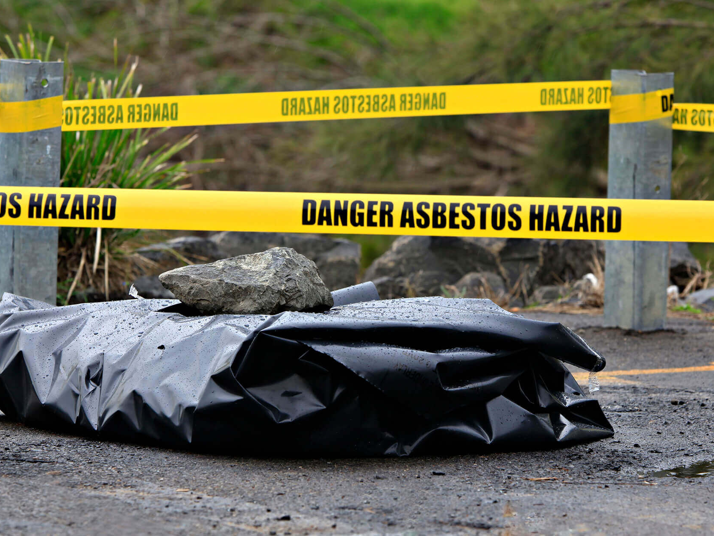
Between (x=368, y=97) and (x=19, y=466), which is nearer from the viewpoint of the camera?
(x=19, y=466)

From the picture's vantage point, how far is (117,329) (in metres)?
7.20

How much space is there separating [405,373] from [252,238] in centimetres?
1081

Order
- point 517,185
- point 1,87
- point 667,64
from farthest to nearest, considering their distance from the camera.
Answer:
point 517,185, point 667,64, point 1,87

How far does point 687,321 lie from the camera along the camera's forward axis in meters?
14.0

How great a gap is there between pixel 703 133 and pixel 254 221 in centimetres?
1790

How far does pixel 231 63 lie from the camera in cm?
4017

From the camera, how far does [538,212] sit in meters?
8.63

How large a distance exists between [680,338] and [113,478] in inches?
271

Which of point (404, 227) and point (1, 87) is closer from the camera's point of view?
point (404, 227)

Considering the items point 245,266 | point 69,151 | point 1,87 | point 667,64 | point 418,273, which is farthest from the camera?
point 667,64

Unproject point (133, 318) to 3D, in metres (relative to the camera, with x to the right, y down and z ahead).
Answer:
(-0.84, 0.19, 7.36)

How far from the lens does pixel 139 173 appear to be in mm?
13846

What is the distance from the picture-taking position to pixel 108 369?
6797mm

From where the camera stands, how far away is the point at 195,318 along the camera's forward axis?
280 inches

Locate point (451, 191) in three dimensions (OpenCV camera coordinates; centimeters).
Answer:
(174, -141, 3586)

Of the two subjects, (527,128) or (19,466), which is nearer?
(19,466)

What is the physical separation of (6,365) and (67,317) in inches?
15.1

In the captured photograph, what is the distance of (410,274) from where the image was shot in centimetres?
1730

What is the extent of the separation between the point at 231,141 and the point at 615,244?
25.8 m

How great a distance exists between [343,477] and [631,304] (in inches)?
256

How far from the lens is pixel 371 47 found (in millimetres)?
38817

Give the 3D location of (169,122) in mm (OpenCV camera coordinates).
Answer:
(-1119, -864, 11623)
